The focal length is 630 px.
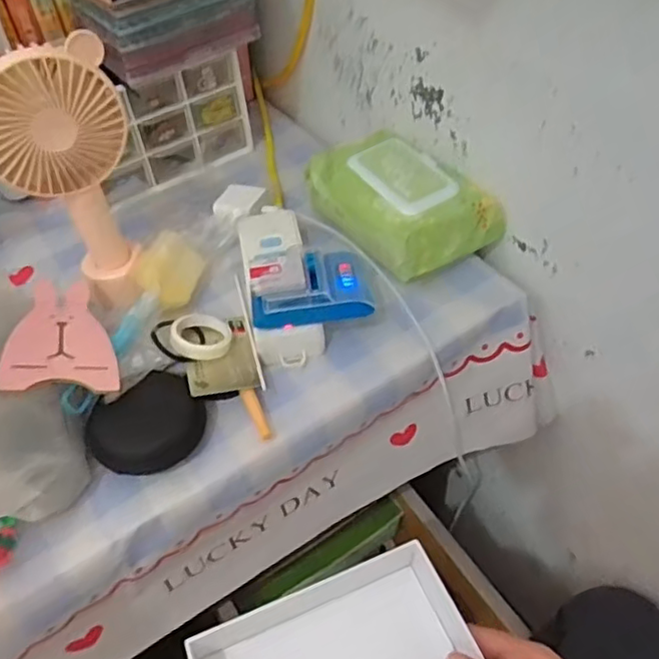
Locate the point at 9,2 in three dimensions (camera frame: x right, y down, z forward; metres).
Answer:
(-0.290, -0.297, 0.568)

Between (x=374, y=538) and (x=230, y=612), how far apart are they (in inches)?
7.27

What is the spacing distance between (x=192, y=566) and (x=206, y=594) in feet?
0.195

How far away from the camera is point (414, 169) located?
54.0 centimetres

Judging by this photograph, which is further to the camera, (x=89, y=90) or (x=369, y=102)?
(x=369, y=102)

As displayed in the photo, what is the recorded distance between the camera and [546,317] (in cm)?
54.6

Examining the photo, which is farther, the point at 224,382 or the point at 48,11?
the point at 48,11

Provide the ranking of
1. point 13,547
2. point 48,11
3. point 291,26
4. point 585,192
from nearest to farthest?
point 13,547, point 585,192, point 48,11, point 291,26

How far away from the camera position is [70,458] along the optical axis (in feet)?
1.348

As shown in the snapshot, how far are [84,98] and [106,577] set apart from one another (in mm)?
325

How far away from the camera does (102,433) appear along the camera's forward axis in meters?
0.421

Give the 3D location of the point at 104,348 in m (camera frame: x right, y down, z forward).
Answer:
(-0.162, 0.013, 0.451)

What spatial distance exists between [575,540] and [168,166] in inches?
23.09

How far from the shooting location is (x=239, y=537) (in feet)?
1.621

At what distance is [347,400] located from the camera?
1.508ft

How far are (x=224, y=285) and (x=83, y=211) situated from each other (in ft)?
0.431

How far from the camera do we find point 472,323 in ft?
1.663

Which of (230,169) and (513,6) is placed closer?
(513,6)

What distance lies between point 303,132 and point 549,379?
38.3cm

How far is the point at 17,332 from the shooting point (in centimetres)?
43.9

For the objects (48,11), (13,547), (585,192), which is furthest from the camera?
(48,11)

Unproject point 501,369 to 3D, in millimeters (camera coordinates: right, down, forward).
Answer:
(149, 34, 545)

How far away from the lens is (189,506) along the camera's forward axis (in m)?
0.422
